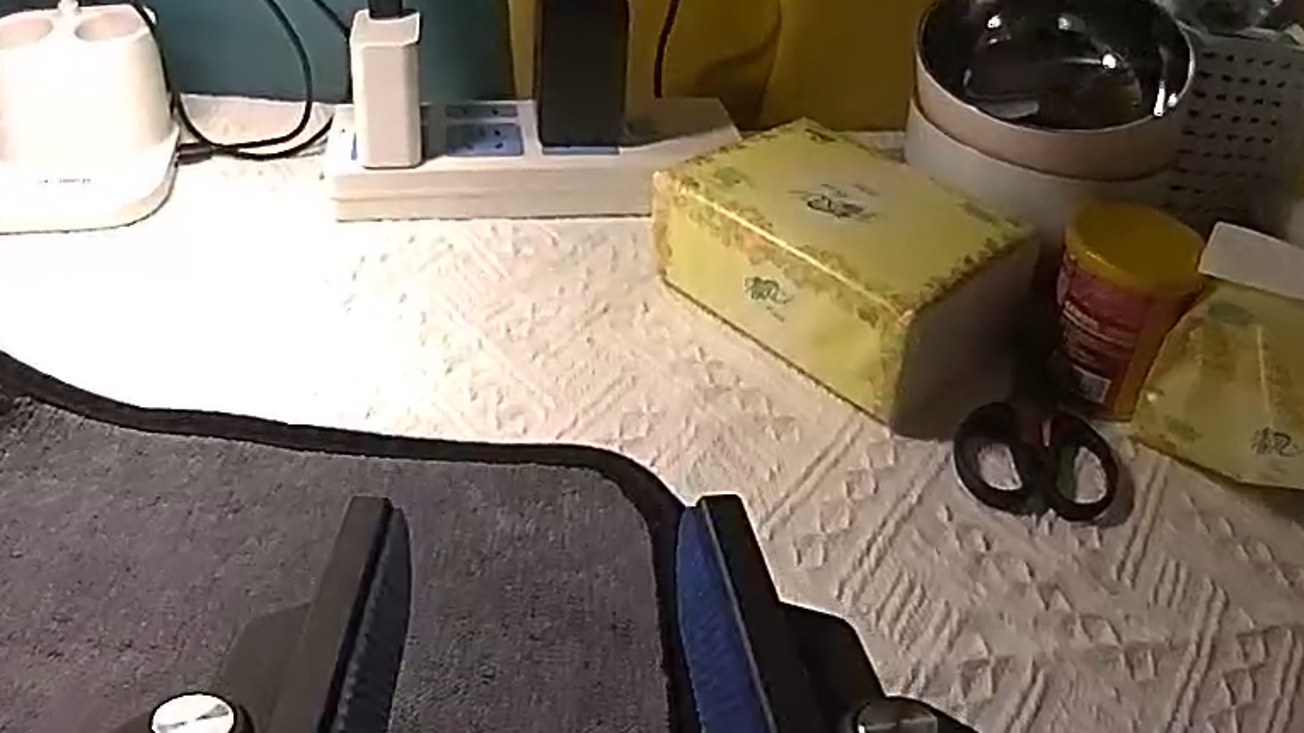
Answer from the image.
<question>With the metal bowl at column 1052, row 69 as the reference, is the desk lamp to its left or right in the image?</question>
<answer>Left.</answer>
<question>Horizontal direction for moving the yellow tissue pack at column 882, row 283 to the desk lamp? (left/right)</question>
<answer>Left.</answer>
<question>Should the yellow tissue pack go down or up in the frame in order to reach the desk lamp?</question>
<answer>Up.</answer>
